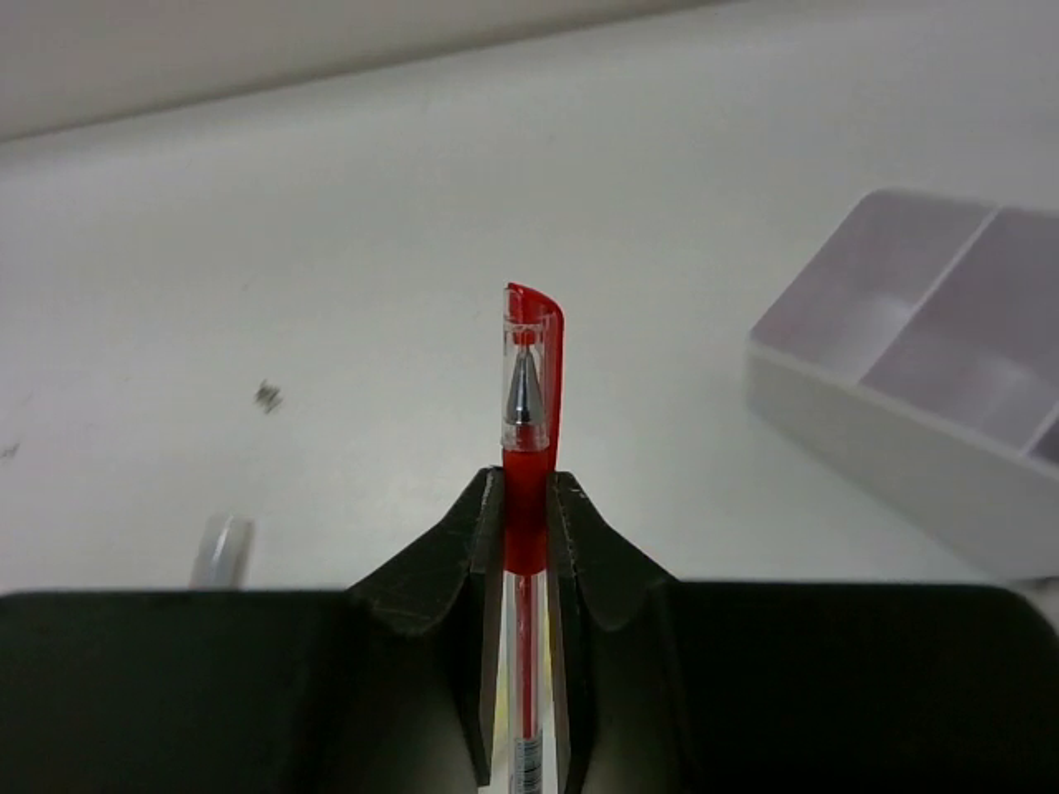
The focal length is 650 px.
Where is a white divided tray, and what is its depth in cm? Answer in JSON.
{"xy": [905, 356], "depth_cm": 25.2}
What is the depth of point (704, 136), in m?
0.39
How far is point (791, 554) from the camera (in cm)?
29.6
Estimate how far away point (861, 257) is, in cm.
27.9
